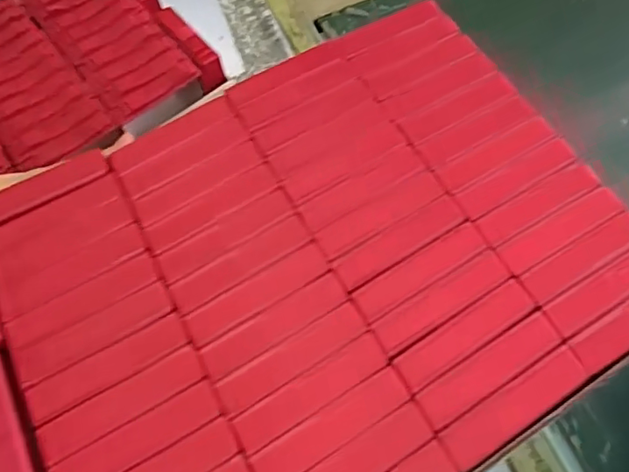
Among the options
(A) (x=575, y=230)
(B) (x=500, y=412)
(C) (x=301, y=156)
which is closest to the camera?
(B) (x=500, y=412)

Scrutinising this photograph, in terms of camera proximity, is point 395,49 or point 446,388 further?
point 395,49

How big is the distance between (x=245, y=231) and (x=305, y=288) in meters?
0.055

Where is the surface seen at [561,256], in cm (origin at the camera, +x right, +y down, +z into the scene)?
(15.3, 1.2, 33.2)

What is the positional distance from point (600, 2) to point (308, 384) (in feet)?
2.058

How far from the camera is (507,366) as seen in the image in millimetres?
311

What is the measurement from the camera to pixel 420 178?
36.0 cm

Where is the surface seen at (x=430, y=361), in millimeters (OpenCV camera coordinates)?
(67, 70, 315)

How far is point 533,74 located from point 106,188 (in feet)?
1.609

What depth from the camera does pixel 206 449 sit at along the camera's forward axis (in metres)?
0.308

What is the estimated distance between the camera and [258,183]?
36.9cm

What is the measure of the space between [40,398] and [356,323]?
181 mm

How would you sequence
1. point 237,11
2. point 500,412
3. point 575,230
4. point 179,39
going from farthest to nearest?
1. point 237,11
2. point 179,39
3. point 575,230
4. point 500,412

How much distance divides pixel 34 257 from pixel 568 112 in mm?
550

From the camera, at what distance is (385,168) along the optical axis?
0.366 metres

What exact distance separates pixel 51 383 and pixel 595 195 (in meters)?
0.348

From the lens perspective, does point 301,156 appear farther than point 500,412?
Yes

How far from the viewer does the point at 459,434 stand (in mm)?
299

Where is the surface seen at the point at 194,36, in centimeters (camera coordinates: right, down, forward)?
(-12.1, -20.3, 54.9)

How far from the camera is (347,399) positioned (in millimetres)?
311

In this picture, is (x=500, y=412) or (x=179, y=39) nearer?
(x=500, y=412)

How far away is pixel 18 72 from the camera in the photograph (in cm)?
54.4

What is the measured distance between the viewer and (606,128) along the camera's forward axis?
598mm
